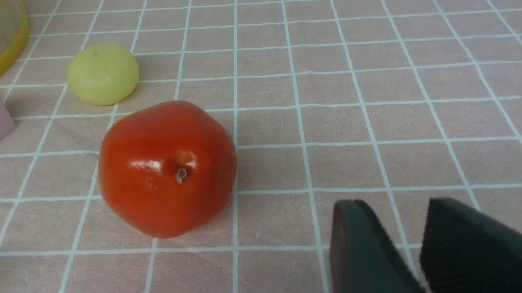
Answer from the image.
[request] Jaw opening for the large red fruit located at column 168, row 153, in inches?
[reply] about 3.0 in
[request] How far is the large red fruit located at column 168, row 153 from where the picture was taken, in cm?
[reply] about 22.0 cm
